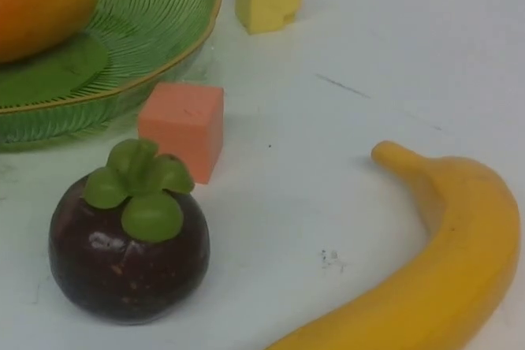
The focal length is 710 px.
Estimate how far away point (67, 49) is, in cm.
46.3
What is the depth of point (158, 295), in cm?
26.9
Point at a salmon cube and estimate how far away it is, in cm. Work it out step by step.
Pixel: (183, 129)
Edge pixels: (137, 131), (222, 134)
Size in the image = √((222 − 137)² + (134 − 131)²) = 85 px
True size ≈ 4.4 cm
Distance from the camera = focal length × true size / size in the image = 710 × 4.4 / 85 = 36.8 cm
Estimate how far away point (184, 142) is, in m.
0.344
